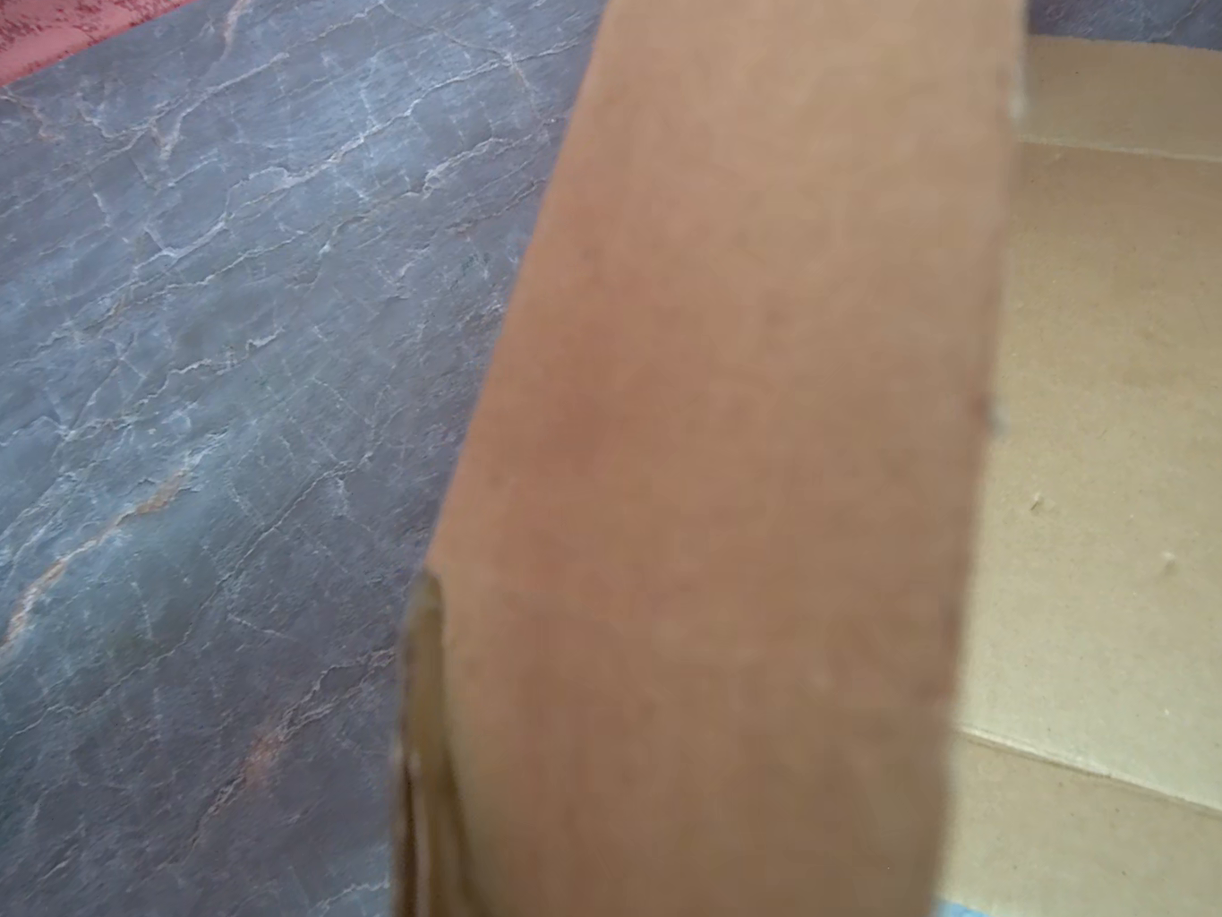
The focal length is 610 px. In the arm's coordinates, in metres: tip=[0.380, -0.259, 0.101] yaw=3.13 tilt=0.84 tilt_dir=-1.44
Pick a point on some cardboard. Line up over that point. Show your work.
Cardboard: pixel (1212, 506)
Spot straight below the gripper: (631, 738)
Offset right in the picture ~ 0.128 m
Offset up in the picture ~ 0.045 m
Picture right, in the arm's axes = (cos(yaw), sin(yaw)) = (cos(3.13), sin(3.13)) = (-1.000, 0.012)
Picture up, in the arm's axes = (-sin(yaw), cos(yaw)) = (-0.012, -1.000)
Move = offset right * picture right + offset up * picture up = 0.128 * (-1.000, 0.012) + 0.045 * (-0.012, -1.000) = (-0.129, -0.043) m
New position = tip + move = (0.380, -0.259) + (-0.129, -0.043) = (0.251, -0.302) m
Distance to move = sqrt((-0.129)**2 + (-0.043)**2) = 0.136 m
Lined up before moving (within 0.02 m)? 0.136 >= 0.02, so no
